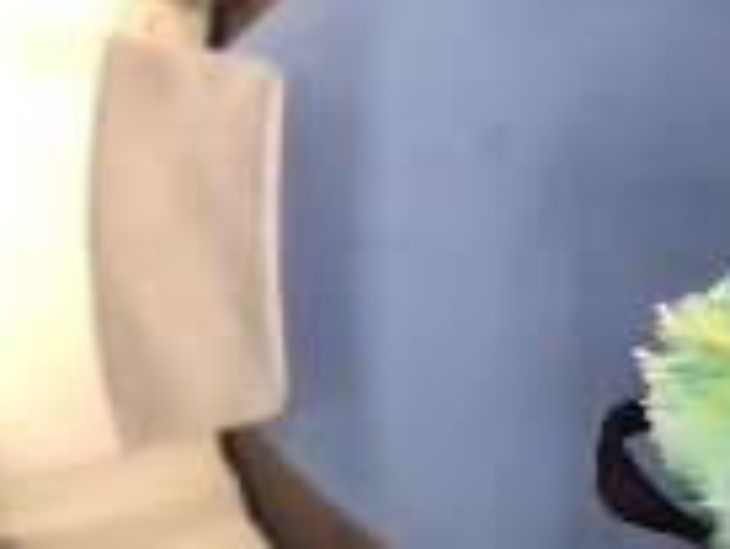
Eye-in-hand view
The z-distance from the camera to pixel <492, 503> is 22 cm.
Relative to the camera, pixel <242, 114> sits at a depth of 33 cm.
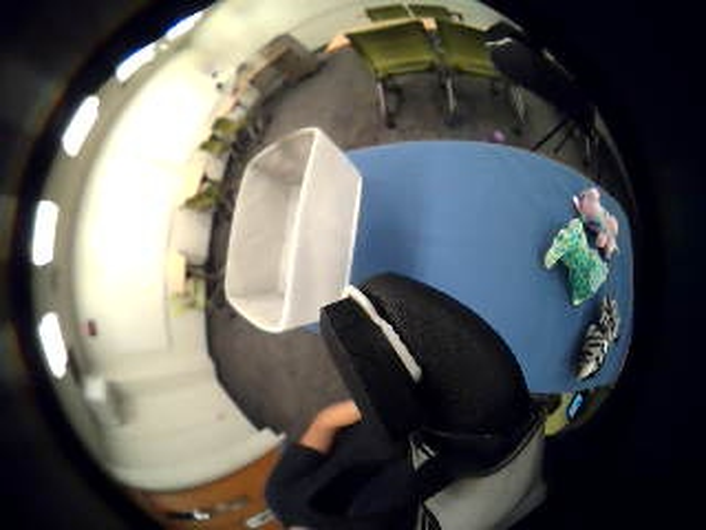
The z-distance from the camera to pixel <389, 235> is 33 cm.
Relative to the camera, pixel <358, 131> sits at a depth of 129 cm.
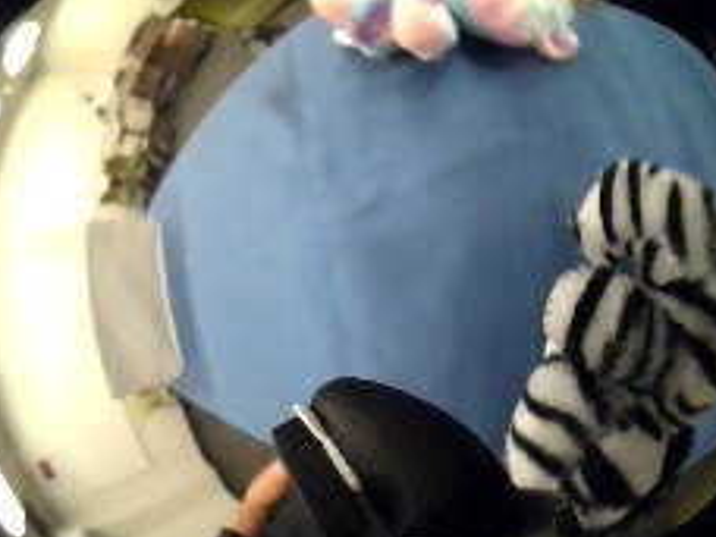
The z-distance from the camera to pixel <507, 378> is 12 cm.
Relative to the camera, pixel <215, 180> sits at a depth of 26 cm.
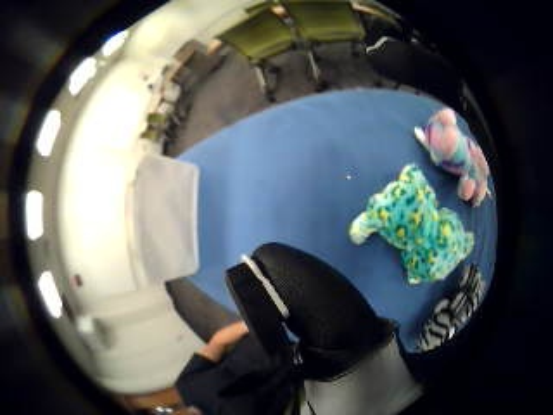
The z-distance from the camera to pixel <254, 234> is 26 cm.
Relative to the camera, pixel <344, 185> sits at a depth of 17 cm.
